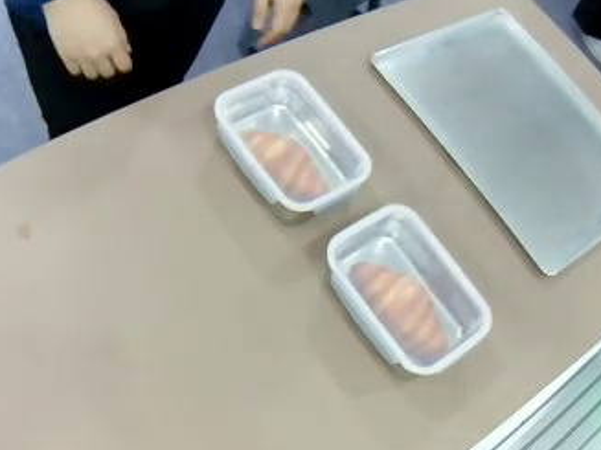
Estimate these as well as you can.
Query: Is point (204, 256) in front of point (408, 57), as seen from the camera? True or false?
Result: True.
Query: Is point (407, 269) in front of point (517, 13), as seen from the camera? True or false?
Result: True.
Query: Is point (385, 410) in front of point (350, 210), as seen from the camera? True or false?
Result: True.
Query: Taking depth into account, what's the distance between point (350, 210) and point (204, 256)?
Result: Roughly 19.5 cm.
Query: Find the depth of point (28, 243).
Result: Roughly 73.4 cm.
